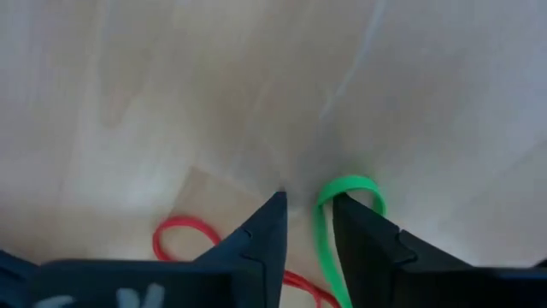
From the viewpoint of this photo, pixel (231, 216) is 12 cm away.
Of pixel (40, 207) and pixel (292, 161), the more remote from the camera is pixel (40, 207).
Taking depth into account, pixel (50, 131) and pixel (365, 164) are 12 cm apart.
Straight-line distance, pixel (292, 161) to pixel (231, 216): 4 cm.
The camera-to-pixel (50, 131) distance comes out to 11 cm.
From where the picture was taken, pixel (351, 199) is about 10 cm away.
